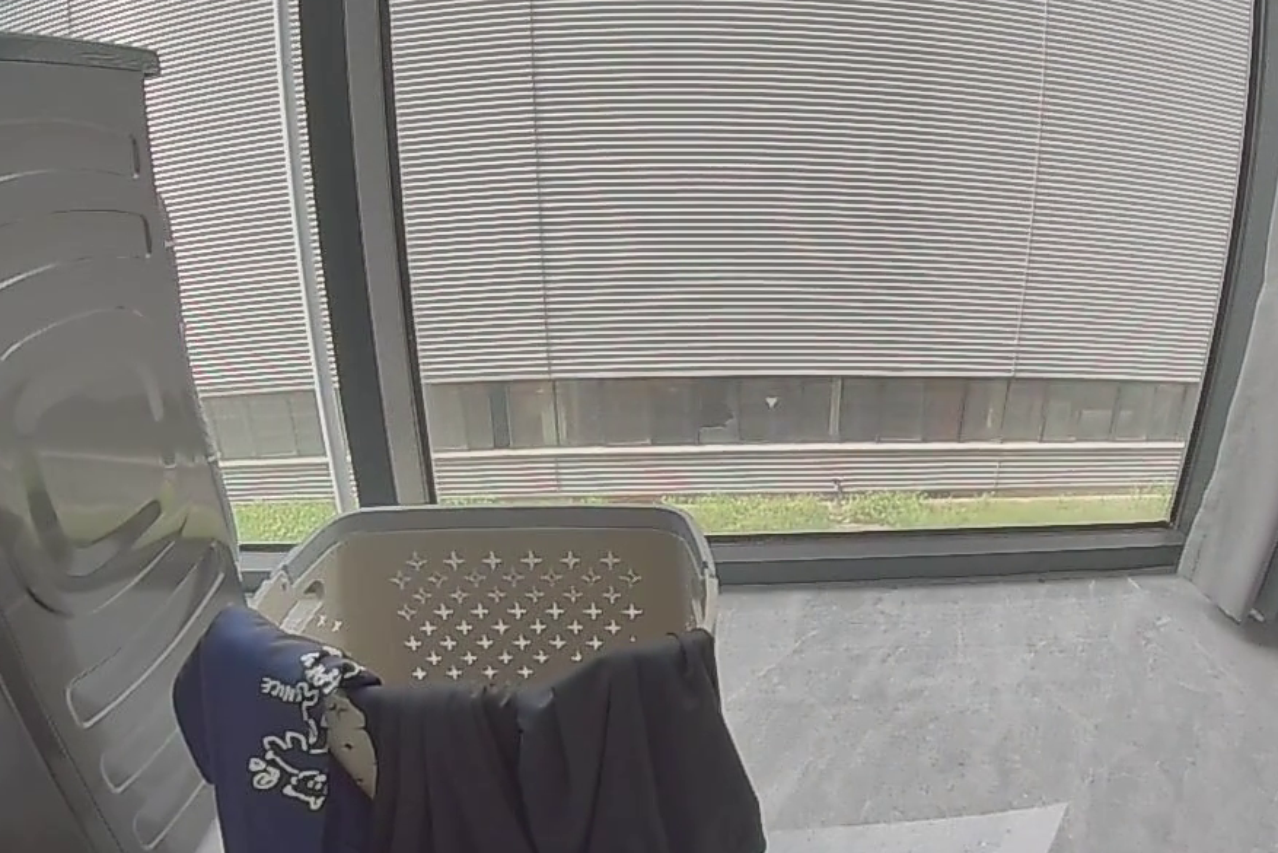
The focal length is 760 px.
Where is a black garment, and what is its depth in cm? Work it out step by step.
Location: (639, 798)
Endpoints: (526, 821), (740, 761)
Size in pixels = sqrt((740 - 526)**2 + (821 - 761)**2) = 222 px
Real size ~ 16.4 cm
Depth = focal length * real size / size in pixels = 760 * 16.4 / 222 = 56.1 cm
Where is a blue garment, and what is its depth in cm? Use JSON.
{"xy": [249, 690], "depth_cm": 50.6}
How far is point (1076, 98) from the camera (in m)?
1.038
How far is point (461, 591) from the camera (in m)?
0.780
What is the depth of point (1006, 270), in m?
1.162
